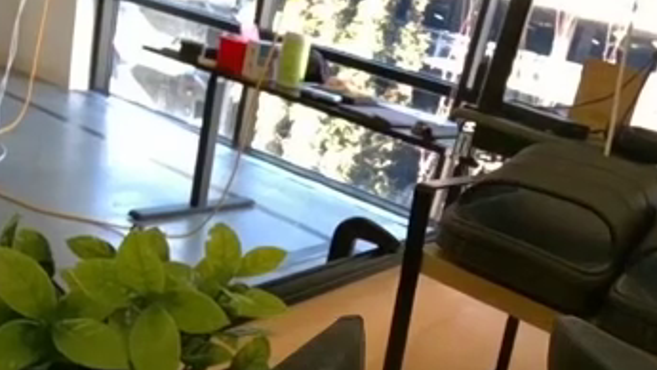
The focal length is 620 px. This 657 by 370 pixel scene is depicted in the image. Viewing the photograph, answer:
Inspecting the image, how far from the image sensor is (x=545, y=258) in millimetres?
270

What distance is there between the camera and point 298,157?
3883mm

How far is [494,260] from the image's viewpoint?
0.922 feet

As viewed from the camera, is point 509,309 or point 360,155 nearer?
point 509,309

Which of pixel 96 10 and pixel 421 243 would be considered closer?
pixel 421 243

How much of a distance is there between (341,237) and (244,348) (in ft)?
1.548

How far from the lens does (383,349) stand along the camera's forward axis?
48.4 centimetres

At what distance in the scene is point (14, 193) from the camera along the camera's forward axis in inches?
126.66

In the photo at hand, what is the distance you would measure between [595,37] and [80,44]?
147.15 inches

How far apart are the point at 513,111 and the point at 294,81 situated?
1712 millimetres

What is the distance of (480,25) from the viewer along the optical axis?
325.0 centimetres

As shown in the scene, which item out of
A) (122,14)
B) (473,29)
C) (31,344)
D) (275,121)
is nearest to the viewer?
(31,344)

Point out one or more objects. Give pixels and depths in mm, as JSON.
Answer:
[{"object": "plant", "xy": [73, 330], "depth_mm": 199}, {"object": "black slides", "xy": [648, 252], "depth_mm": 260}]

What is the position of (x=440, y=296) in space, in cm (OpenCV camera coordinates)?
(11.4, 11.3, 60.9)

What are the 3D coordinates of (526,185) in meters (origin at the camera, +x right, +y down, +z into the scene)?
(0.101, 0.000, 0.304)

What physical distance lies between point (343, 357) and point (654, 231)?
248mm

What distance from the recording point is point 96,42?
16.109ft

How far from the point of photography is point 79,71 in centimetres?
495.8
